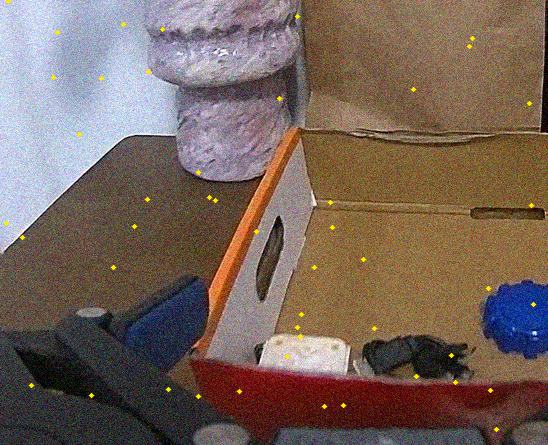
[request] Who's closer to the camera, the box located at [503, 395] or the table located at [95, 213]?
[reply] The box.
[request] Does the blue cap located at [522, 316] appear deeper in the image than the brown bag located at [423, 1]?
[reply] Nope.
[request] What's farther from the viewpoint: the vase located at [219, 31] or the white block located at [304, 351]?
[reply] The vase.
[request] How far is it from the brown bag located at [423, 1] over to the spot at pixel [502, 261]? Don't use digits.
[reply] Twenty-one centimetres.
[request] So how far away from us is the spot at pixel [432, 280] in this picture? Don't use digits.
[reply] Thirty-five centimetres.
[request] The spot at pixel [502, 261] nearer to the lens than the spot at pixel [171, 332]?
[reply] Nope.
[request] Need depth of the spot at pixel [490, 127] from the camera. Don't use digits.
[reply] Forty-two centimetres.
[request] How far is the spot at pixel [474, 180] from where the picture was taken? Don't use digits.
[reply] Thirty-nine centimetres.
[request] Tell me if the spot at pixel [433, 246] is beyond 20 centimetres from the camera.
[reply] Yep.
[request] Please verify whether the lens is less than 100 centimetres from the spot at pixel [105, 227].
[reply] Yep.
